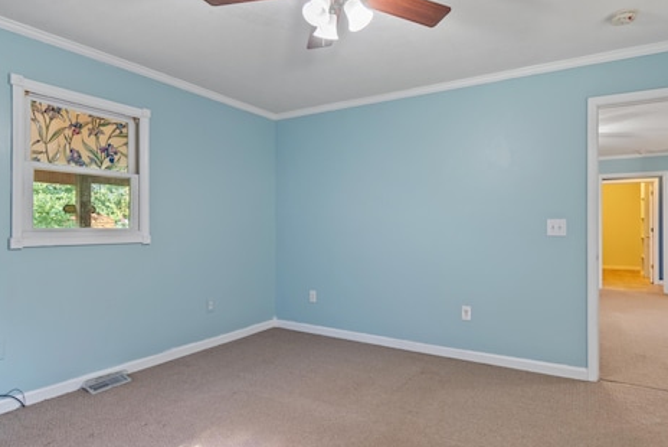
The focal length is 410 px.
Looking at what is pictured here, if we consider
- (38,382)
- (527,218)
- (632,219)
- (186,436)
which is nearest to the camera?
(186,436)

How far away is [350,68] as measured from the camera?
128 inches

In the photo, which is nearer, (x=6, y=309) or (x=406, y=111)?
(x=6, y=309)

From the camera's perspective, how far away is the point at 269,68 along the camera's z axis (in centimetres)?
324

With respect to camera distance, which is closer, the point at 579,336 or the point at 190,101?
the point at 579,336

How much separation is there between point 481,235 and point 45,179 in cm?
330

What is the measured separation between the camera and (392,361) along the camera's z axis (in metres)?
3.49

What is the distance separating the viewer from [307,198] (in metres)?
4.45

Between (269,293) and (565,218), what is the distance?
3.01m

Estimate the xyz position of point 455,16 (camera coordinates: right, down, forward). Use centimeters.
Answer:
(73, -123, 243)

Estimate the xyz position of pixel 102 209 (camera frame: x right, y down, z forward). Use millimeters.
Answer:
(-1751, -104, 3101)

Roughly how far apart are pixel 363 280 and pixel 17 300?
2.73 meters

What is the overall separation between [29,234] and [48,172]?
1.43 ft

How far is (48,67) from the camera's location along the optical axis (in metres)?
2.72

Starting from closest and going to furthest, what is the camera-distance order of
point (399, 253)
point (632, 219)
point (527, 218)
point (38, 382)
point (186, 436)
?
point (186, 436) → point (38, 382) → point (527, 218) → point (399, 253) → point (632, 219)

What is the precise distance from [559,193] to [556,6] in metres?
1.40

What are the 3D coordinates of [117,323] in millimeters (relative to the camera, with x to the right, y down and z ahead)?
(-1660, 767, 3132)

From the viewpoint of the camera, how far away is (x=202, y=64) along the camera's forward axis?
3.17 metres

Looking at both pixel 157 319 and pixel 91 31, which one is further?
pixel 157 319

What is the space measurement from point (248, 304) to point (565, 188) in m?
3.13

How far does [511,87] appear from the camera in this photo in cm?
333

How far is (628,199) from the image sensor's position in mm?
9965

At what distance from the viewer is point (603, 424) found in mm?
2361
